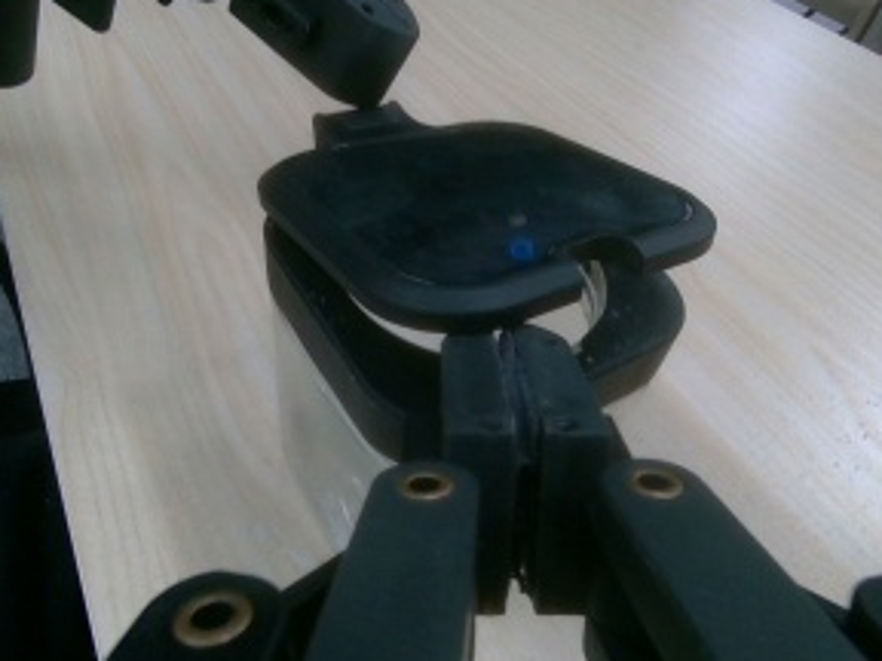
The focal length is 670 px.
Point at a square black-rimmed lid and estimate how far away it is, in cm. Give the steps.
Pixel: (448, 215)
Edge pixels: (262, 194), (685, 261)
Size in pixels = sqrt((685 - 262)**2 + (261 - 194)**2) = 428 px
True size ~ 9.1 cm
Depth = focal length * true size / size in pixels = 670 * 9.1 / 428 = 14.2 cm
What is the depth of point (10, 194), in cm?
26.3
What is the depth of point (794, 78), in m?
0.440
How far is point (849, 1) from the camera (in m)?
1.409
